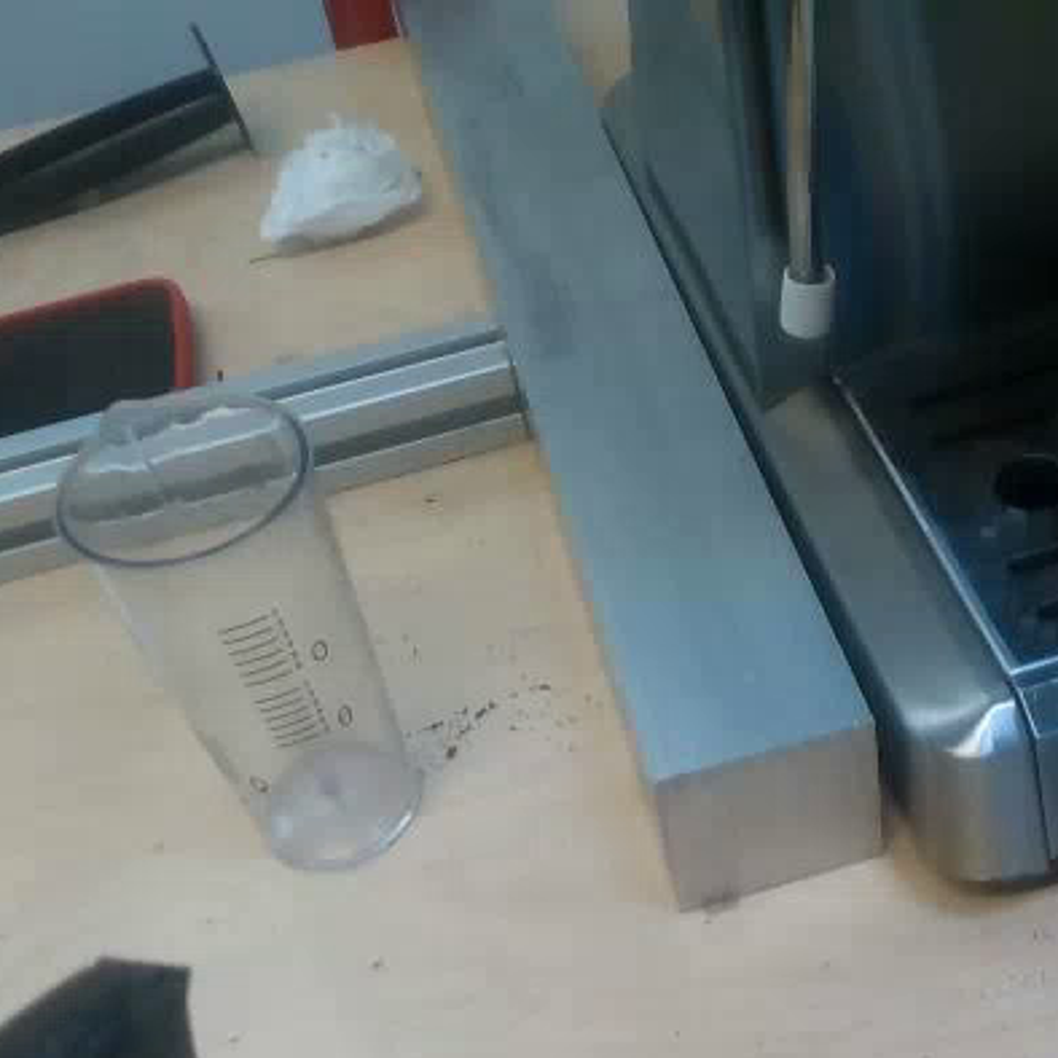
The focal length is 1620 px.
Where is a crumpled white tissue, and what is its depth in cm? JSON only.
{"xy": [345, 183], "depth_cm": 58.5}
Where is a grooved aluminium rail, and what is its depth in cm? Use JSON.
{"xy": [417, 401], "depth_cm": 49.3}
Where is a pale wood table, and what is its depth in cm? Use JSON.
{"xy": [492, 1021], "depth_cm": 37.8}
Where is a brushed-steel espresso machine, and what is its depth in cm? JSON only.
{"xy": [976, 726], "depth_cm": 35.0}
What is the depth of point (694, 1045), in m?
0.368
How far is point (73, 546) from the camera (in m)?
0.331
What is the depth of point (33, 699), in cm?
46.5
